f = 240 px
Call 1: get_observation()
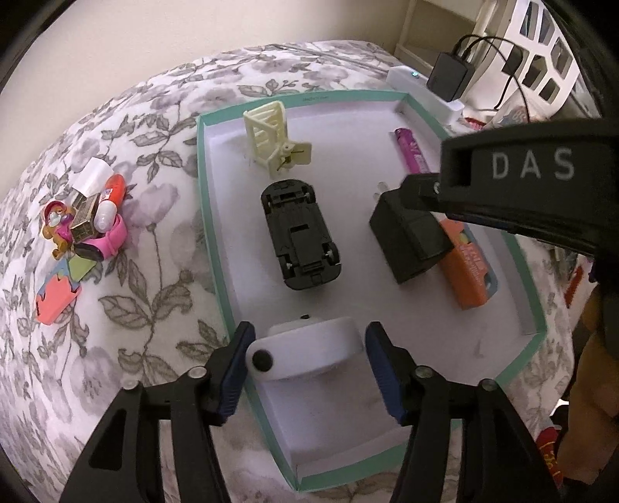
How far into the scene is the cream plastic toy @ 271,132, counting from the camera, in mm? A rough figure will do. 138 millimeters
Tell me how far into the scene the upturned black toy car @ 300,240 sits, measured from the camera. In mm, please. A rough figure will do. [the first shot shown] 134 millimeters
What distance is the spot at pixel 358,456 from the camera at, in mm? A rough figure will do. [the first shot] 110 millimeters
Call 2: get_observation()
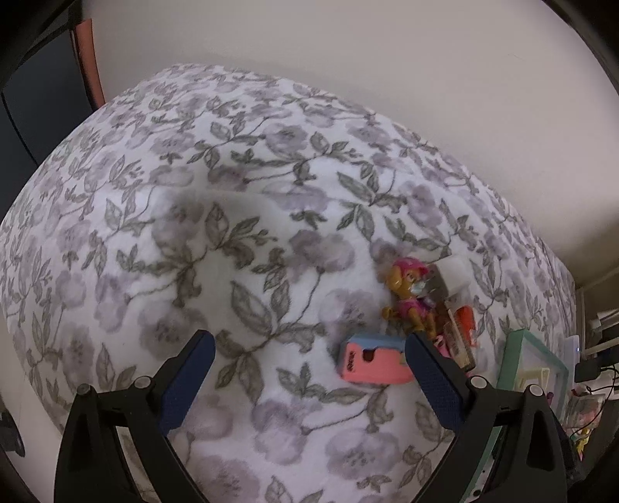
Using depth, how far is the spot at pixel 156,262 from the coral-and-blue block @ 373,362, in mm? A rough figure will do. 222 millimeters
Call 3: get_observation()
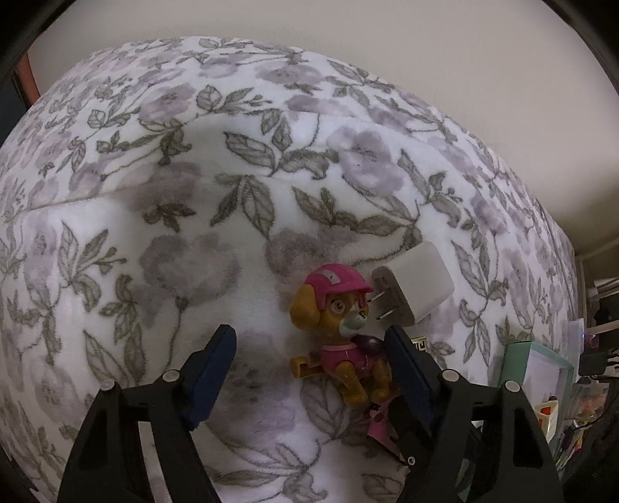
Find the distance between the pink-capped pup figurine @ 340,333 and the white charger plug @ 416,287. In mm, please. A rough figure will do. 56 millimeters
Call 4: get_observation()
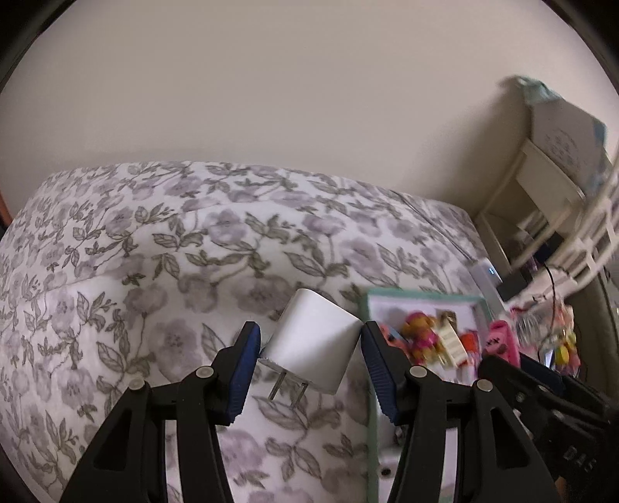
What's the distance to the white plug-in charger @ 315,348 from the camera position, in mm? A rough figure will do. 106 millimeters
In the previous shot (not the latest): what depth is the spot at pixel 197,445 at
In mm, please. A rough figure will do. 101 millimeters
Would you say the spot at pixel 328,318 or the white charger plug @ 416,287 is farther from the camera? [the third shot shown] the white charger plug @ 416,287
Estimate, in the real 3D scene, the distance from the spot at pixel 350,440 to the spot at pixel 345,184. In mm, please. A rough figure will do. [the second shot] 278 millimeters
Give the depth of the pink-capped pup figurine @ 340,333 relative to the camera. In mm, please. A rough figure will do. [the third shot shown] 110 millimeters
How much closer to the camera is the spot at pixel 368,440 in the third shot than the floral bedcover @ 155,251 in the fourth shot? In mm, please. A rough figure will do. 168 millimeters
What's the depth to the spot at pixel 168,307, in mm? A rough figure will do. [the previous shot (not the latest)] 122 millimeters
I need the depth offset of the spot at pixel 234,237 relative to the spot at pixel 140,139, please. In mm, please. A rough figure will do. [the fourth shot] -57 millimeters
